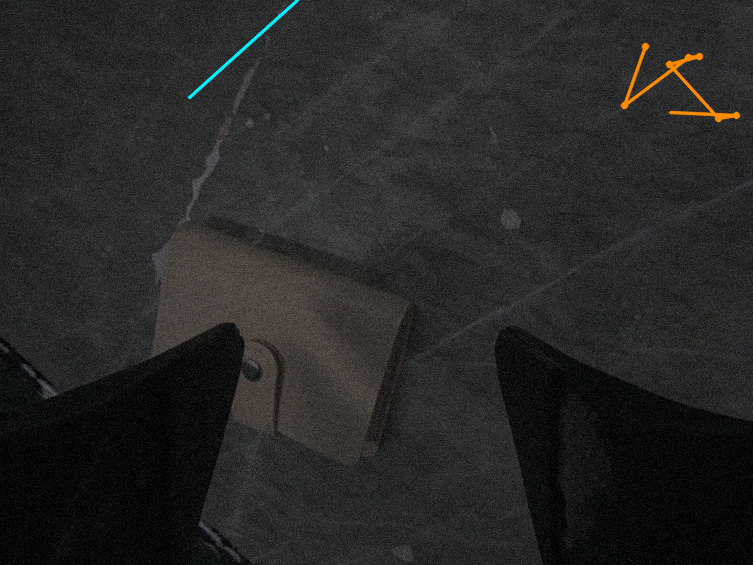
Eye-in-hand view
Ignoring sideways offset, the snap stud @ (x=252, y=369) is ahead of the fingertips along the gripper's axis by 0.8 cm.
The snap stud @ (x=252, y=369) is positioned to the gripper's left.
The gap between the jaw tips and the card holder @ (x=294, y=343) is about 4.6 cm.
